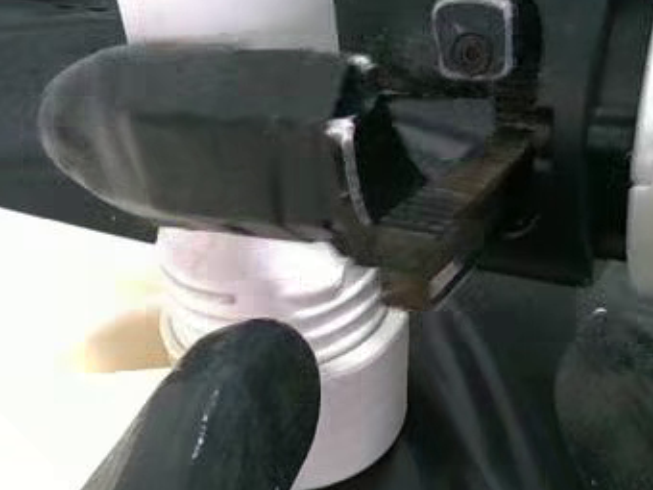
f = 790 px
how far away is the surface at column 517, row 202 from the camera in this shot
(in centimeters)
11.1 centimeters

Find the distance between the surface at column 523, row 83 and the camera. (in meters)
0.107 meters

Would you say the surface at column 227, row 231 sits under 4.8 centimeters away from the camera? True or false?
false

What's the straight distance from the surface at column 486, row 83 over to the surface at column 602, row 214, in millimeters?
24 millimeters

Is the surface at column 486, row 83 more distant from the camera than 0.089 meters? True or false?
true

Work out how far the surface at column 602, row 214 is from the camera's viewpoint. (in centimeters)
10.7 centimeters

